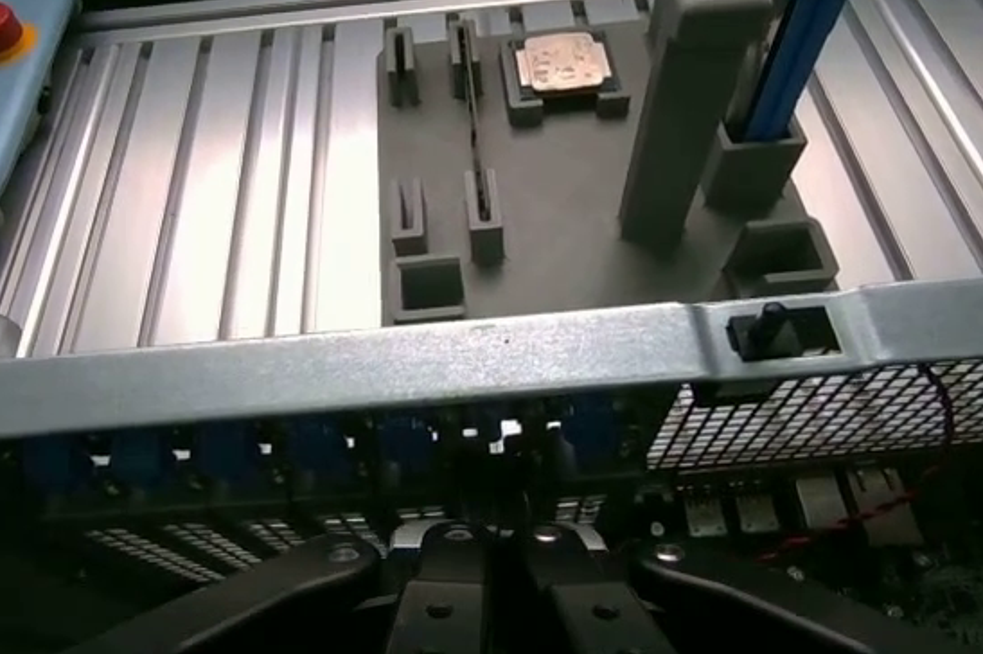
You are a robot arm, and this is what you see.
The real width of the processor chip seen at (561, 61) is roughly 2.0 inches.
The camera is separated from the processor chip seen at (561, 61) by 15.9 inches.
